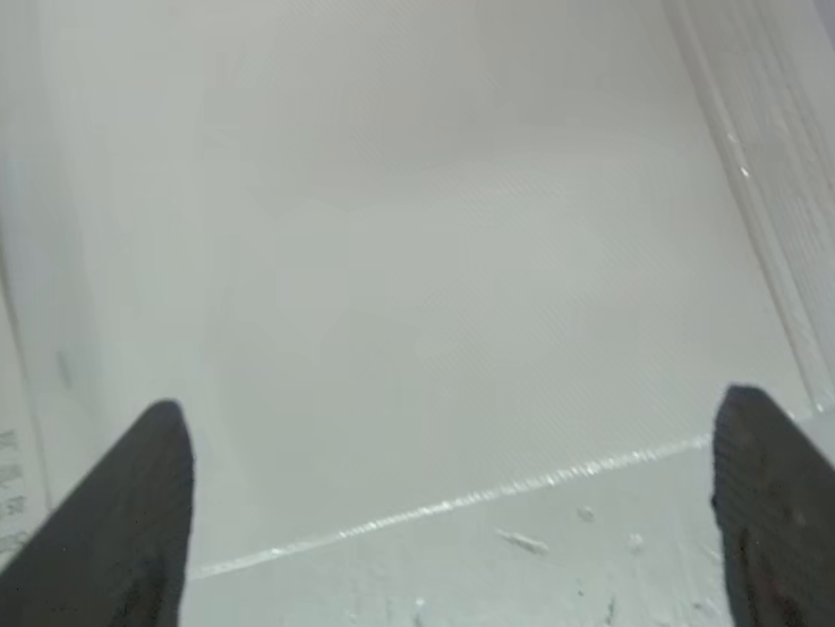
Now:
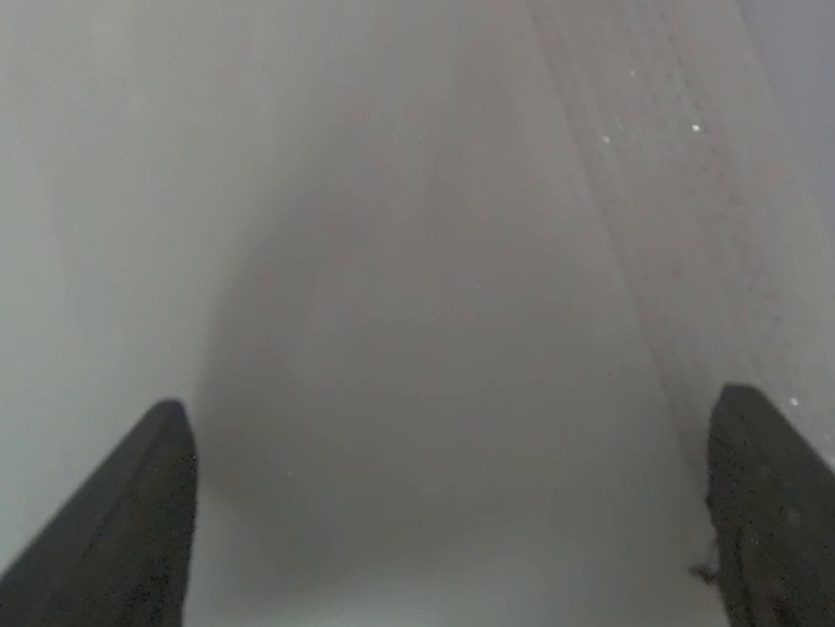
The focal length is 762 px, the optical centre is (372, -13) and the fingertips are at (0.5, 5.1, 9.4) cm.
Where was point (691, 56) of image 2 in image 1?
[770, 11]
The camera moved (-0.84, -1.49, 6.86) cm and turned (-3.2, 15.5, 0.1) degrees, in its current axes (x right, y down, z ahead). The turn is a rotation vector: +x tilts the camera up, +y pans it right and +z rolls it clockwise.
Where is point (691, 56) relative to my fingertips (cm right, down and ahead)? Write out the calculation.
Same point in image 1: (770, 11)
Lens distortion: small
With the camera's turn undone = (770, 11) rotated by (3.2, -15.5, -0.1) degrees = (535, -33)
Disparity in x = 535 − 691 = -156 px
Pixels from centre = 535 − 372 = 163 px
Depth = (focal length × move right − pixels from centre × move ahead) ÷ disparity = (762 × (-0.84) − 163 × 6.86) ÷ (-156) = (-640.08 − 1118.18) ÷ (-156) = -1758.26 ÷ (-156) = 11.3 cm
Right of the camera = (x − centre x) × depth ÷ focal length = (691 − 372) × 11.3 ÷ 762 = 4.7 cm
Down from the camera = (y − centre y) × depth ÷ focal length = (56 − (-13)) × 11.3 ÷ 762 = 1.0 cm
Offset = (right, down, depth) − fingertips = (4.7, 1.0, 11.3) − (0.5, 5.1, 9.4) = (4.2, -4.1, 1.9) cm
If I closed now, would that point be between the fingertips? no
